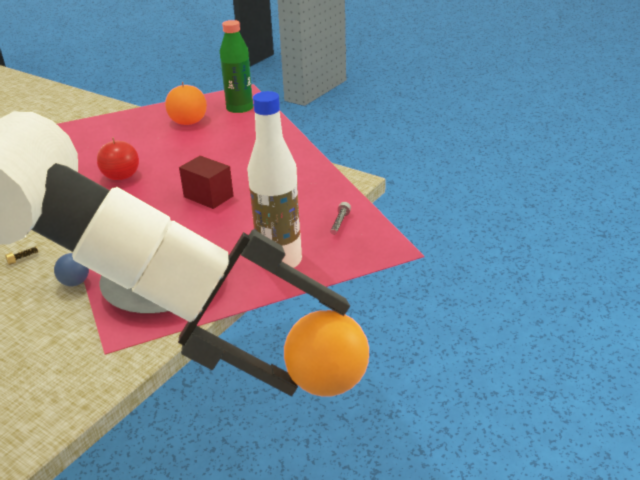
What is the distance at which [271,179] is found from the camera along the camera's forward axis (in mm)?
858

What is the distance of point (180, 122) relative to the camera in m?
1.293

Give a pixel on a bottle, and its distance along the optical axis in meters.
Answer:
[274,180], 0.859 meters

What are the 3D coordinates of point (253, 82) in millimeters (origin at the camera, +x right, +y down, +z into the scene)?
(-304, -721, 3285)

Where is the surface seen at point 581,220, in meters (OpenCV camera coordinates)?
(0.820, -0.061, 2.250)

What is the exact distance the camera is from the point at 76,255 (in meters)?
0.557

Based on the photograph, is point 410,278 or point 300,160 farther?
point 410,278

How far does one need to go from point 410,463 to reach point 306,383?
0.998 metres

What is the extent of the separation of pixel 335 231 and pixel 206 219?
19.7cm

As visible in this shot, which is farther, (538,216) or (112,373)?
(538,216)

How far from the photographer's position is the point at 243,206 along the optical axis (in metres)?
1.073

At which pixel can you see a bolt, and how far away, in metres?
[342, 212], 1.024 metres

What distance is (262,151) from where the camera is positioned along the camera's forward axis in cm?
85.1

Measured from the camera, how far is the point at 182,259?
0.571m

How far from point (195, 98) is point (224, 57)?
0.094m

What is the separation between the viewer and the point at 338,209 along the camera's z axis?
3.402 feet

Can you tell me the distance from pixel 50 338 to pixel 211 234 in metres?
0.265

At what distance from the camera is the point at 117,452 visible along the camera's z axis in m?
1.565

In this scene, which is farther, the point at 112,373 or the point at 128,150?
the point at 128,150
